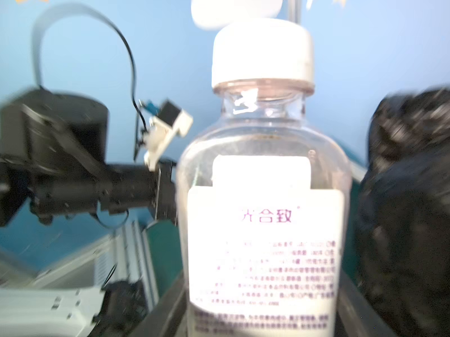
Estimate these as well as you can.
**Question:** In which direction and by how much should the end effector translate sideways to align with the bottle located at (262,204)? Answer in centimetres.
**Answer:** right by 0.4 centimeters

